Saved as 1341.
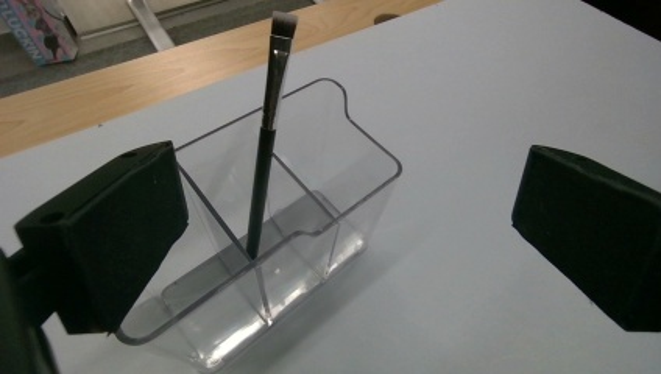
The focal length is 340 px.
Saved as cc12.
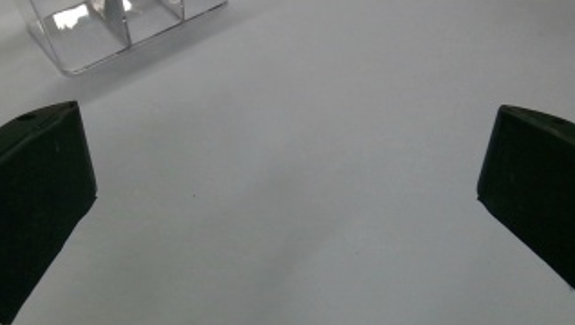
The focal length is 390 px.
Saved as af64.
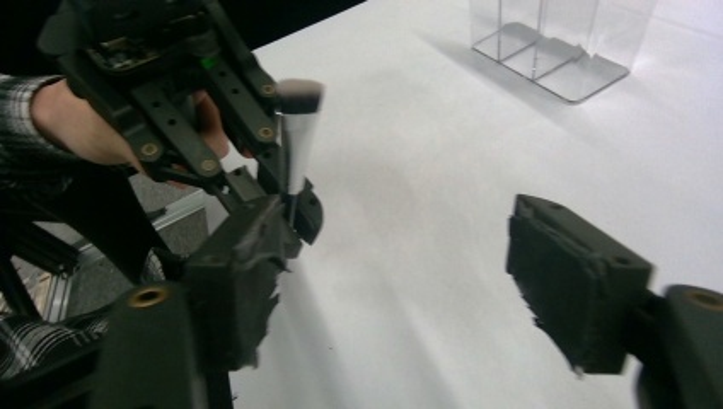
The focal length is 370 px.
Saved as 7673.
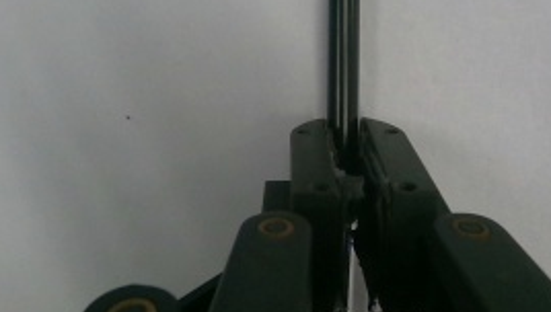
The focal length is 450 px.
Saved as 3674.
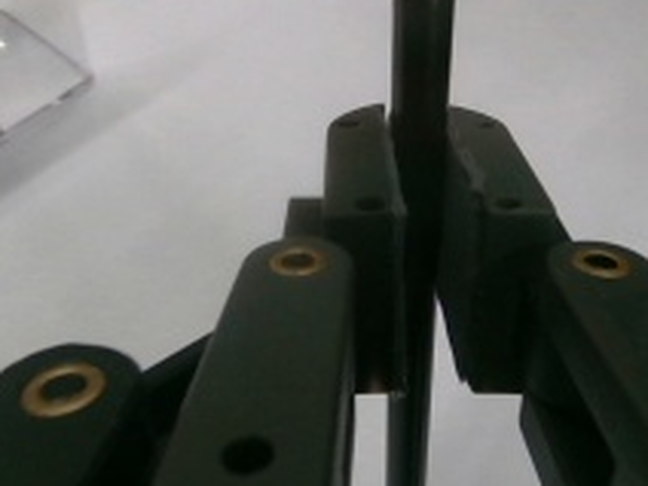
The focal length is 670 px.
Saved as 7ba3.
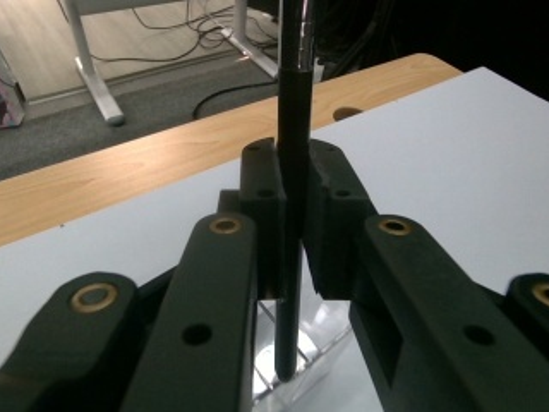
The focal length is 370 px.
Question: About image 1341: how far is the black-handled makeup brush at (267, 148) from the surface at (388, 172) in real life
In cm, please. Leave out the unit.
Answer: 6.0

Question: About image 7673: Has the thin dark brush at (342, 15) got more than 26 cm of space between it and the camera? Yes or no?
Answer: no

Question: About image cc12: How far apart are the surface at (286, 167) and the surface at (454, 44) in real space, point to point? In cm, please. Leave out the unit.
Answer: 17.4

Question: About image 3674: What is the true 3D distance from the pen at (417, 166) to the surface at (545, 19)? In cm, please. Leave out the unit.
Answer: 23.8

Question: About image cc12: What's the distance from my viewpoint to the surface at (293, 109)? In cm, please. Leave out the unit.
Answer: 24.0

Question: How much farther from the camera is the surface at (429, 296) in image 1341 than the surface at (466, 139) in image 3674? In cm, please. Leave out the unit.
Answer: 11.1

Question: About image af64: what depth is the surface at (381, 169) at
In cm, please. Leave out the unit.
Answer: 29.1

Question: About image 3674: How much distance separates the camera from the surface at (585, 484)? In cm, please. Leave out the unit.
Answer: 7.4

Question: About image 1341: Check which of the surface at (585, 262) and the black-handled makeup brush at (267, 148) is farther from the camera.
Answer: black-handled makeup brush at (267, 148)

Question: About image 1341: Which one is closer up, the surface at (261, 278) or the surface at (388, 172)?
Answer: surface at (261, 278)

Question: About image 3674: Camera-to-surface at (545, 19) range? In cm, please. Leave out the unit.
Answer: 30.4

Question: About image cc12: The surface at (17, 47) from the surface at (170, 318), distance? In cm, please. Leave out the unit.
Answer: 19.1

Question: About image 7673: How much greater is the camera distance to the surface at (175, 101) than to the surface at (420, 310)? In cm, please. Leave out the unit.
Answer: 4.1

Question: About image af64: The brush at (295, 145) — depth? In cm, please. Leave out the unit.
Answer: 13.1

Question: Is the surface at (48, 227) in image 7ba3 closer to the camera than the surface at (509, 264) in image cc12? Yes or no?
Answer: no

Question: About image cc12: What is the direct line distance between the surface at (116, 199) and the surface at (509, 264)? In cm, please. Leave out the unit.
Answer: 20.1

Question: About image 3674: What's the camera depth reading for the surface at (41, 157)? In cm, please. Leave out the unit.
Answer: 23.5

